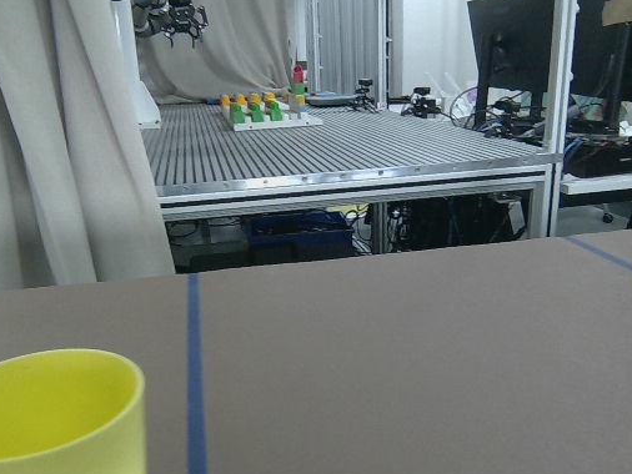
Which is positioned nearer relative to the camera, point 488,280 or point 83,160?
point 488,280

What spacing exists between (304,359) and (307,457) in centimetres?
10.4

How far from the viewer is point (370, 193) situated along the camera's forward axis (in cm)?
120.0

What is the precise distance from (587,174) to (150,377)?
124.7cm

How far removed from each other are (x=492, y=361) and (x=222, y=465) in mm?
197

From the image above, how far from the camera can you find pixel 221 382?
1.230 ft

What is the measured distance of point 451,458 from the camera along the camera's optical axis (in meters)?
0.300

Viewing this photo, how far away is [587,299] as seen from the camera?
48.2 cm

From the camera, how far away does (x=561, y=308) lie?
1.538 ft

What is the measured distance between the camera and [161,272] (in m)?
1.085

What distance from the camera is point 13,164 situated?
99.7 centimetres

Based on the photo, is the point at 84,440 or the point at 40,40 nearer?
the point at 84,440

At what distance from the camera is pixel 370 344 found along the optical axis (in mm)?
421

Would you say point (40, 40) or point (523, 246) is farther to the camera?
point (40, 40)

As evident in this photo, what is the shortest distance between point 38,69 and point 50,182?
7.29 inches

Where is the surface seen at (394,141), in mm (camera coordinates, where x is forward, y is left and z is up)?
(1546, -204, 250)

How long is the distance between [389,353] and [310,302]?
0.352ft

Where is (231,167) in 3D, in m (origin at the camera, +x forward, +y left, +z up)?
(1.272, 0.185, 0.152)

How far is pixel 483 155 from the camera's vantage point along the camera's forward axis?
128.7 centimetres

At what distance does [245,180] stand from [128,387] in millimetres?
936

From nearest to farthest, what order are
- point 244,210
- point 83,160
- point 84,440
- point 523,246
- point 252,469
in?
point 84,440 < point 252,469 < point 523,246 < point 83,160 < point 244,210

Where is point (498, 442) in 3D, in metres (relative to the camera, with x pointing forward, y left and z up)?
(0.311, -0.097, -0.109)

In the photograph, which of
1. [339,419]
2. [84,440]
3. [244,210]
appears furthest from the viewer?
[244,210]
